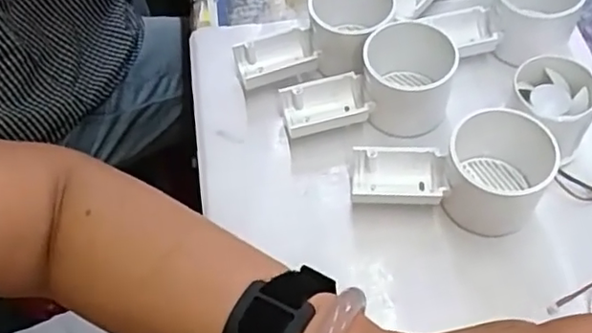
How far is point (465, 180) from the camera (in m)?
0.337
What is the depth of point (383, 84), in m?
0.376
